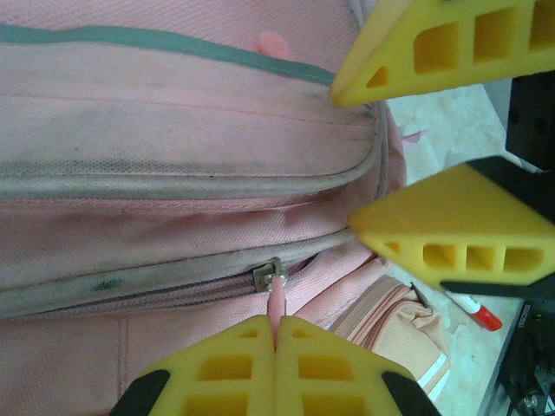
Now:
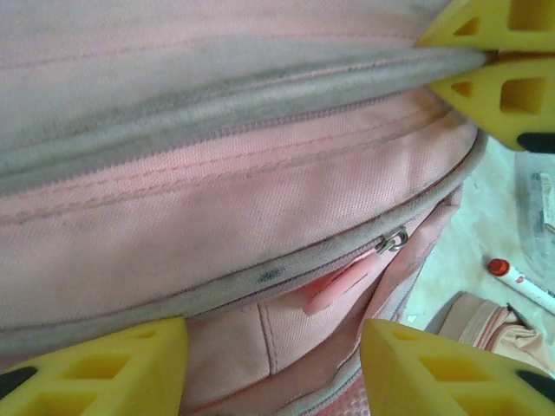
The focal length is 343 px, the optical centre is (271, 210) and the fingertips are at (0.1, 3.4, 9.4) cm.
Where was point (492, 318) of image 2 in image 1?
[392, 292]
